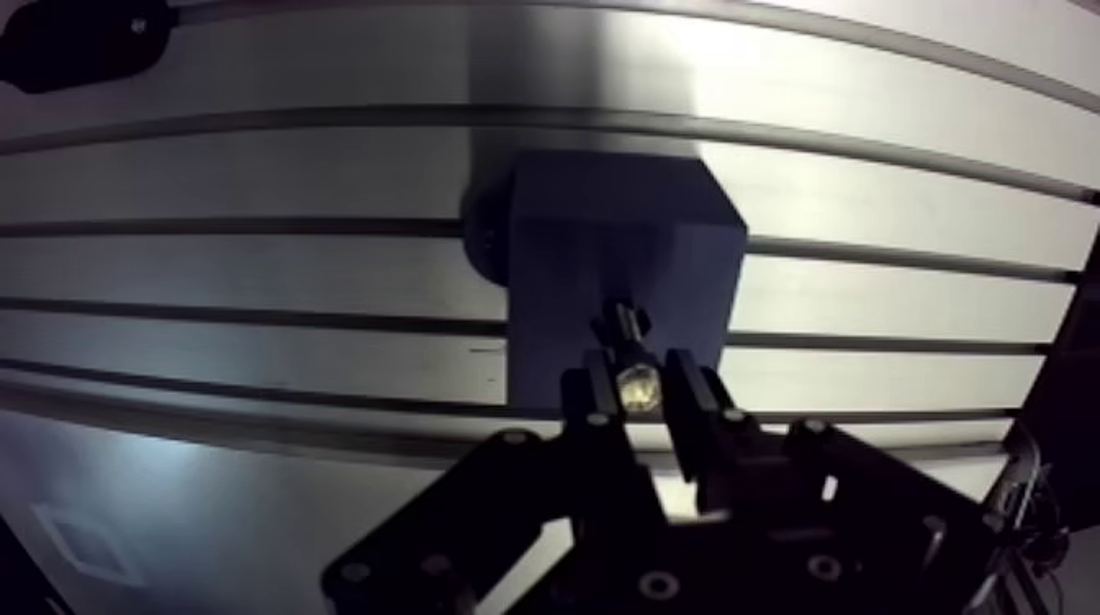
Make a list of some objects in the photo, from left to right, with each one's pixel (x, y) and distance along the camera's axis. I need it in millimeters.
black plastic part: [46, 46], 206 mm
dark blue box: [662, 236], 187 mm

